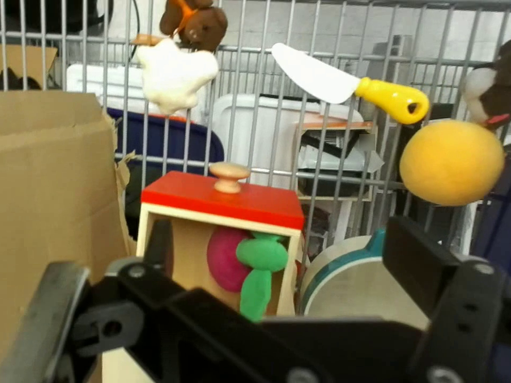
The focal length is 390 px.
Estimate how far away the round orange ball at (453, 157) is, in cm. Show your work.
Real size ~ 6.3 cm
Opposite edges: (434, 203), (469, 123)
Apparent size = sqrt((469 - 434)**2 + (203 - 123)**2) = 87 px
Distance from the camera = focal length * real size / apparent size = 390 * 6.3 / 87 = 28.2 cm
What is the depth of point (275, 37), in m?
0.989
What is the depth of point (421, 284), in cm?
13.9
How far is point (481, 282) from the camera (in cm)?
11.3
